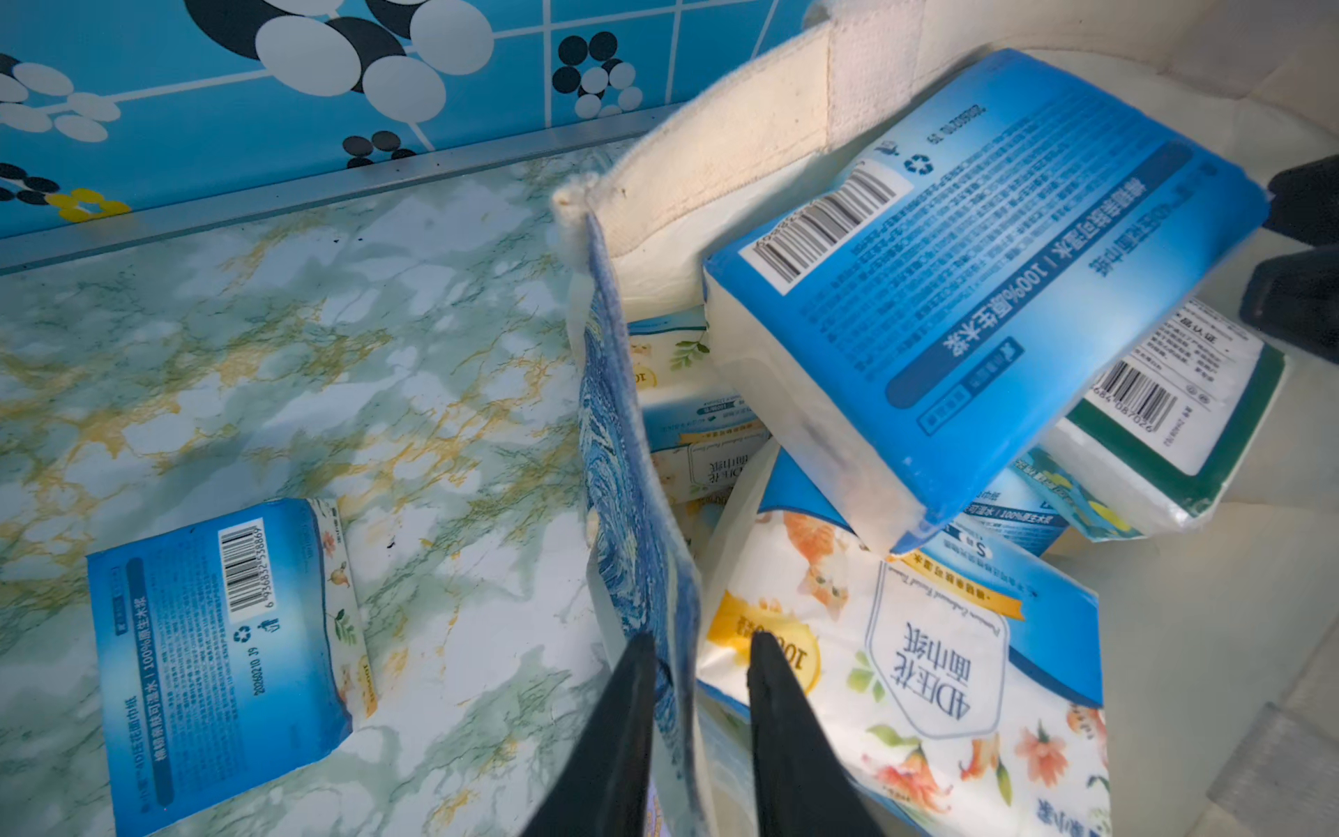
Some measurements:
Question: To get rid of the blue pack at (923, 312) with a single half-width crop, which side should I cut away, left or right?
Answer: right

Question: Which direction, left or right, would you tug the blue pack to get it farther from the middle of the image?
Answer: right

